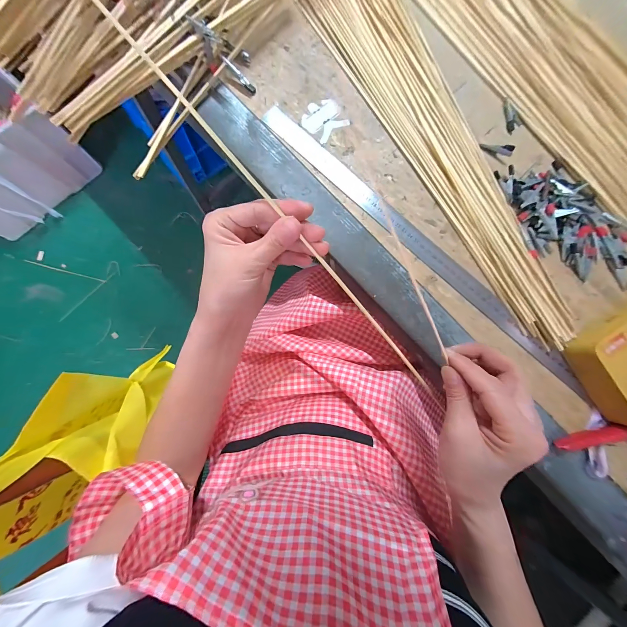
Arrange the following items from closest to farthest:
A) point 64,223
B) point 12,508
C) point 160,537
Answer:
point 160,537 → point 12,508 → point 64,223

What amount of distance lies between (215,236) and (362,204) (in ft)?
0.66

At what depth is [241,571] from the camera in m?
0.16

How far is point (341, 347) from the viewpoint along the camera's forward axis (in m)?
0.39

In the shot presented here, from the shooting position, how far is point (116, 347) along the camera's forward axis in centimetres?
89.8

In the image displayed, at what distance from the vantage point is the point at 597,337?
298mm

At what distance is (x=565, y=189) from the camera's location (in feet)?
1.10

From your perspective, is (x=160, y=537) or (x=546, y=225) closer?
(x=160, y=537)

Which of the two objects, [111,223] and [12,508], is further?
[111,223]

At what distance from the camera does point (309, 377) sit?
0.38 m

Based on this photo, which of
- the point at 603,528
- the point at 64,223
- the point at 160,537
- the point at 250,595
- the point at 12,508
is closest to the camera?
the point at 250,595

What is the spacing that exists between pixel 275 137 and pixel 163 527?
0.41 metres

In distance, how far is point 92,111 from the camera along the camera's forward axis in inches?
10.74

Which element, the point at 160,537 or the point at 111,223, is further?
the point at 111,223

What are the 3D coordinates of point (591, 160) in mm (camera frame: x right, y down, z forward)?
(380, -209, 364)

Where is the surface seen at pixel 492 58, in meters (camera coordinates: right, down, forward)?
(0.249, -0.355, 0.371)

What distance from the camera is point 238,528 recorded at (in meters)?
0.20

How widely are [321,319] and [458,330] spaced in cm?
17.4

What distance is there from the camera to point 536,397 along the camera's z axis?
31.8cm

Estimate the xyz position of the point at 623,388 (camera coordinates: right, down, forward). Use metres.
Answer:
(0.329, 0.080, 0.283)

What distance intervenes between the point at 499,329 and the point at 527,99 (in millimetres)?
326

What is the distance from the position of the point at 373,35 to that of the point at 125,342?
102.1 centimetres

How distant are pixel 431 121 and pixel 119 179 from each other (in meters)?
1.06
